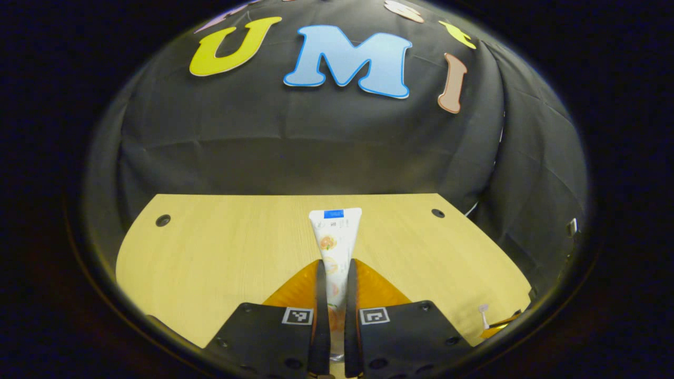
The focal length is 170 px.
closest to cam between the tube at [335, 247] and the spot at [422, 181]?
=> The tube at [335, 247]
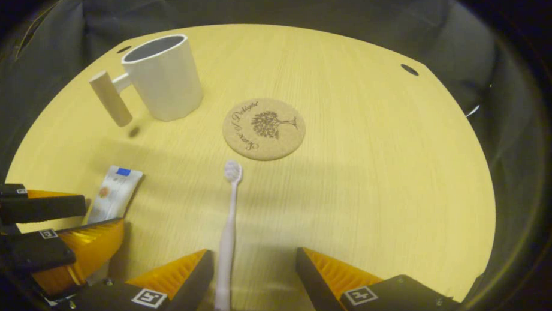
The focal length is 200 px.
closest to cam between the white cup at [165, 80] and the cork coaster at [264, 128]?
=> The white cup
